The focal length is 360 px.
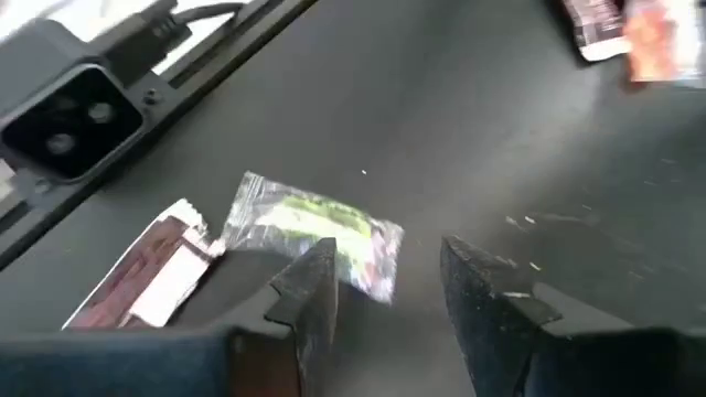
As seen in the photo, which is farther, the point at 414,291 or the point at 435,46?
the point at 435,46

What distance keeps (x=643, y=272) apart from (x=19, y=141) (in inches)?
10.82

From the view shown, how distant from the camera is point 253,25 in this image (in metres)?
0.191

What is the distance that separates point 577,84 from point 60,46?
24.7 centimetres

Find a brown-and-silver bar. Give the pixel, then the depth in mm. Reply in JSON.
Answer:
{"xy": [149, 275], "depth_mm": 141}

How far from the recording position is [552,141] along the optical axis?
0.640 ft

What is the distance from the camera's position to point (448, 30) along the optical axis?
0.677 feet

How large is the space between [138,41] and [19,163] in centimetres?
6.3

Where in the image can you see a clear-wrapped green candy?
[314,231]

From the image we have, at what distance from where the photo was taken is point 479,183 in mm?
184

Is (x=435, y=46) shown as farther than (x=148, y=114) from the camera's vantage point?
Yes

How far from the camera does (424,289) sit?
167mm

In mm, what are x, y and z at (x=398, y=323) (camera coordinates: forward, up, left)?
(162, -58, -21)

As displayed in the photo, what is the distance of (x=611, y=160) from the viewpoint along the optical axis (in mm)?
197

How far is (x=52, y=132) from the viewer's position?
12.7 cm

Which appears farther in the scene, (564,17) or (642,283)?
(564,17)

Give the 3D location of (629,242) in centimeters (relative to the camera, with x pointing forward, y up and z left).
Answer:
(18.5, -2.4, -14.5)

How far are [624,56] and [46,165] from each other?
301 mm

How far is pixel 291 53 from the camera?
190mm
